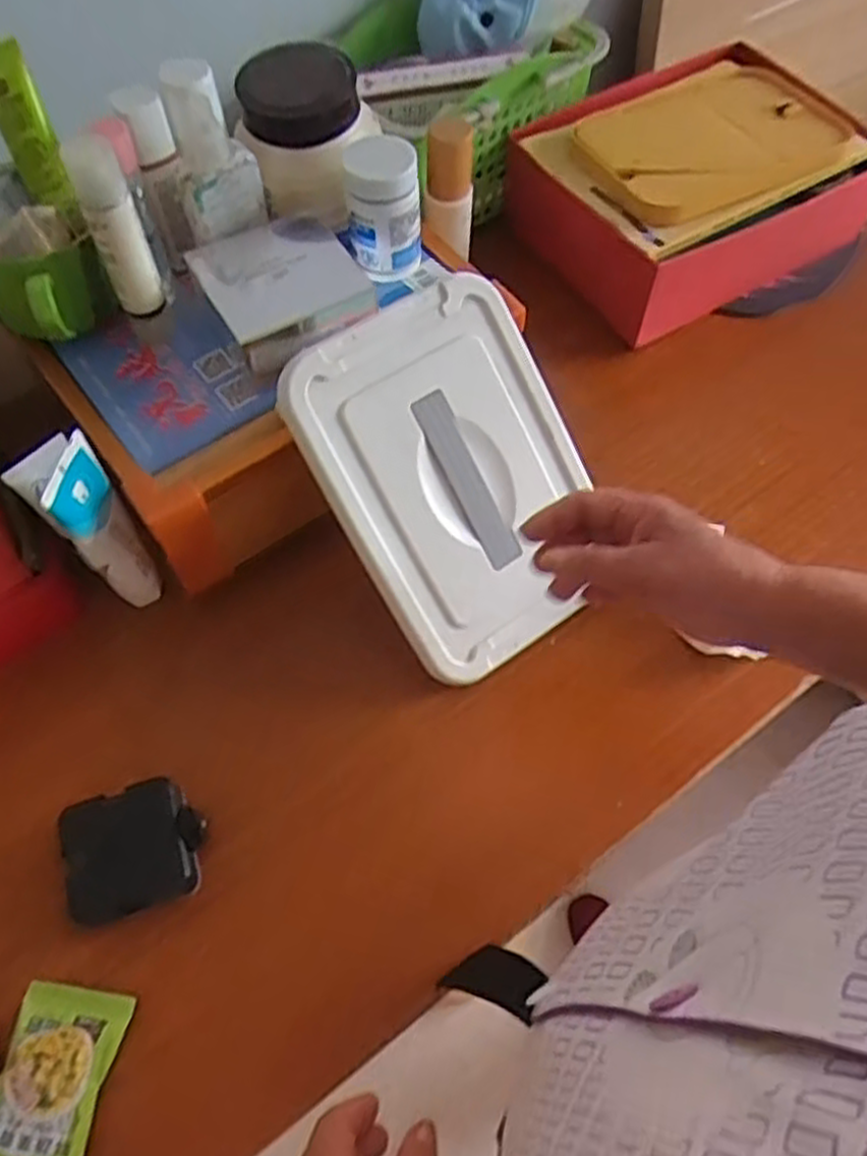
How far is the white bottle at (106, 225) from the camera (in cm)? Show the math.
Opposite edges: (81, 134), (148, 317)
Real size ≈ 12.3 cm
Size in pixels = √((148 − 81)² + (317 − 134)²) = 195 px
Focal length ≈ 810 px
Distance = focal length × real size ÷ size in pixels = 810 × 12.3 ÷ 195 = 51.1 cm
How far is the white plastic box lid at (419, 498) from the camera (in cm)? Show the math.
Opposite edges: (367, 319), (543, 637)
Real size ≈ 25.0 cm
Size in pixels = √((543 − 367)² + (637 − 319)²) = 363 px
Distance = focal length × real size ÷ size in pixels = 810 × 25.0 ÷ 363 = 55.8 cm
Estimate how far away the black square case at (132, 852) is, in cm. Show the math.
Opposite edges: (64, 873), (207, 826)
Real size ≈ 9.4 cm
Size in pixels = √((207 − 64)² + (873 − 826)²) = 151 px
Distance = focal length × real size ÷ size in pixels = 810 × 9.4 ÷ 151 = 50.4 cm
